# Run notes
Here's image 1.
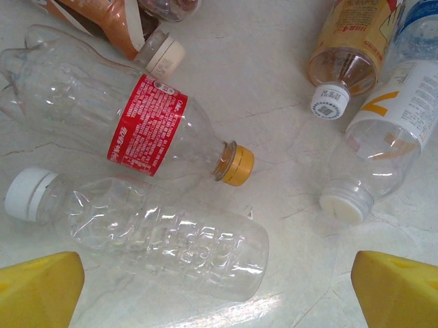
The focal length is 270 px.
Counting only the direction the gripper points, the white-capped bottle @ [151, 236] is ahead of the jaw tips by five centimetres.
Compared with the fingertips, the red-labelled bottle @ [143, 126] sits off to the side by four centimetres left.
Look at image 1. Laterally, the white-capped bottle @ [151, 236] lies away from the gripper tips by four centimetres left.
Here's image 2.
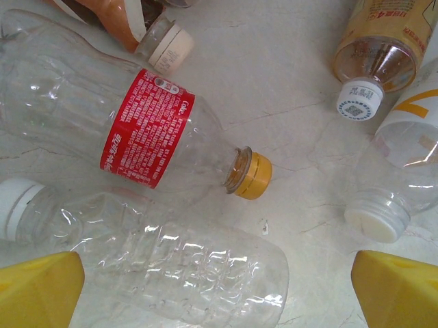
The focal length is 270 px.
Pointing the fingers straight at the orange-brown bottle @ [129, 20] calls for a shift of five centimetres left and eight centimetres up.
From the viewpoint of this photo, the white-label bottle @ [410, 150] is twenty centimetres away.
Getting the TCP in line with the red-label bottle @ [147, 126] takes three centimetres left and three centimetres up.
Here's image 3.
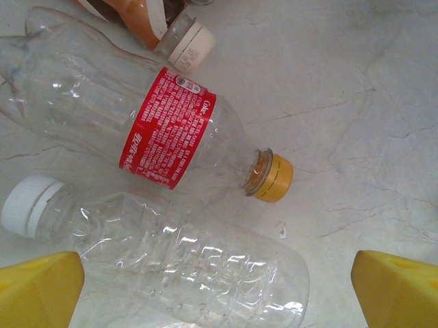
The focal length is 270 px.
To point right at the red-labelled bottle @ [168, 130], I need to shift two centimetres left and three centimetres up.
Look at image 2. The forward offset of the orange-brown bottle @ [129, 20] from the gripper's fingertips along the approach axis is eleven centimetres.
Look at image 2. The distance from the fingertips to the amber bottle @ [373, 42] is twenty-one centimetres.
